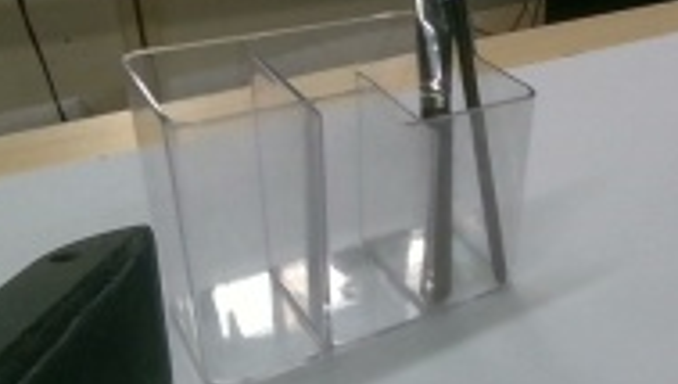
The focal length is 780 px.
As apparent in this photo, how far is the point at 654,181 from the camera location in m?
0.380

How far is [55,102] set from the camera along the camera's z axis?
148.3 cm

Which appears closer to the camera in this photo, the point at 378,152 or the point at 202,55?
the point at 378,152

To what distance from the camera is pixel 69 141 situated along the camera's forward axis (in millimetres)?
484

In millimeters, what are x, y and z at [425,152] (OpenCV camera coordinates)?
(29, -13, 256)

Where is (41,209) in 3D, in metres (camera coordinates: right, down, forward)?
(-0.132, 0.008, 0.375)

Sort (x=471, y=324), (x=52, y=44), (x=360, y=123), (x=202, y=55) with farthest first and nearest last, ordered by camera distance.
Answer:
(x=52, y=44)
(x=471, y=324)
(x=202, y=55)
(x=360, y=123)

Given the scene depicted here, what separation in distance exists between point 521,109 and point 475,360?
9.1 cm

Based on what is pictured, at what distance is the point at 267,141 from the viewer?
23.0 centimetres

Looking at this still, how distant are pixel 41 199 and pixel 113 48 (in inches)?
46.63

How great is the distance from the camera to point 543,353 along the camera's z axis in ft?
0.910

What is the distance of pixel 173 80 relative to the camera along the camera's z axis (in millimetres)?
268

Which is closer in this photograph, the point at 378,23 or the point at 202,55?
the point at 202,55

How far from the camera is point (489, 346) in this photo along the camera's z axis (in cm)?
28.3

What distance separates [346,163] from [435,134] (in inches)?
1.28

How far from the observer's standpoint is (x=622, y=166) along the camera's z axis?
1.289 feet

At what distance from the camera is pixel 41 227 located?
1.185 feet

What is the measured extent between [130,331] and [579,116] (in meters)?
0.402

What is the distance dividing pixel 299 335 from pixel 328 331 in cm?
1.1

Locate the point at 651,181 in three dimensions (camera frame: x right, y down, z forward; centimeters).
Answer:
(16.0, -0.6, 38.0)

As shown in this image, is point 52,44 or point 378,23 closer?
point 378,23

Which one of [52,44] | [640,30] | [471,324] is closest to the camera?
[471,324]
